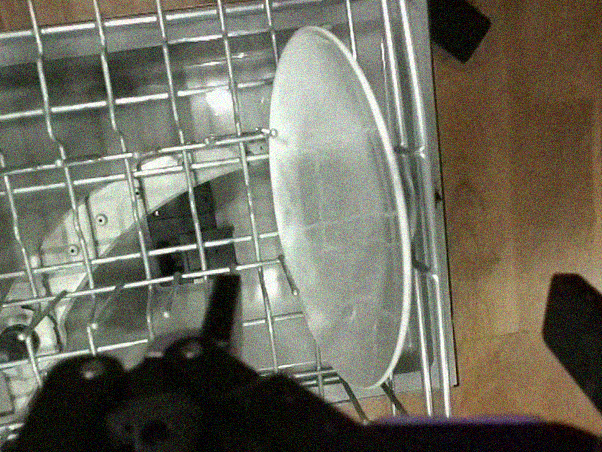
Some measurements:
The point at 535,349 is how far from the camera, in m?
1.090
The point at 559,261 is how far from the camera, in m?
1.060
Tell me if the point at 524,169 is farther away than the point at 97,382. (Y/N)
Y.
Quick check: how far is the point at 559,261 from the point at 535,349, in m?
0.177
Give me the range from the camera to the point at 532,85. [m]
0.994
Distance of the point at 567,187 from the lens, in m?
1.034
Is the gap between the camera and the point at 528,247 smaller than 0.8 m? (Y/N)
N.
